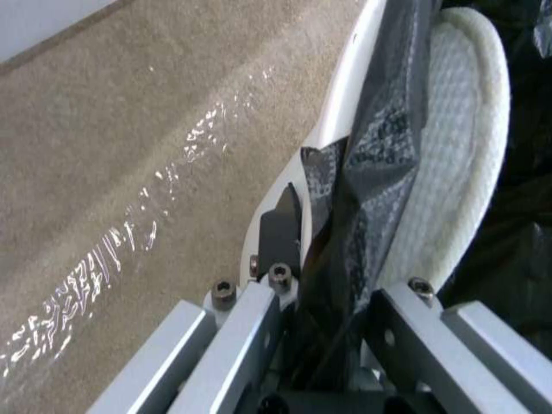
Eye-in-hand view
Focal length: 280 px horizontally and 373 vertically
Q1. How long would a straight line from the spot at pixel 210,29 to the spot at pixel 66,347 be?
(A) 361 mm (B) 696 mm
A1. (A) 361 mm

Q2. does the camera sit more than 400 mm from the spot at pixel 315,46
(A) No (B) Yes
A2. (B) Yes

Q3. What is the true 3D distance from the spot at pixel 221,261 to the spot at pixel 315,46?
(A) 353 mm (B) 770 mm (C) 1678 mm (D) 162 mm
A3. (A) 353 mm

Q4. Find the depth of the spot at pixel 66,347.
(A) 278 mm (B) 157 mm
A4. (A) 278 mm

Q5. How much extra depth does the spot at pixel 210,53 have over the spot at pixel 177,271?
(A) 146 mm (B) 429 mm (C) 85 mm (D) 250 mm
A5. (C) 85 mm

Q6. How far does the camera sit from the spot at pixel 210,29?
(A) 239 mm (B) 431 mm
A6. (B) 431 mm

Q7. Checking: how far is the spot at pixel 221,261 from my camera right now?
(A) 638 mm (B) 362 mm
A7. (B) 362 mm

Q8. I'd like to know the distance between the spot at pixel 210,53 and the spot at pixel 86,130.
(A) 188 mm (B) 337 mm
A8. (A) 188 mm

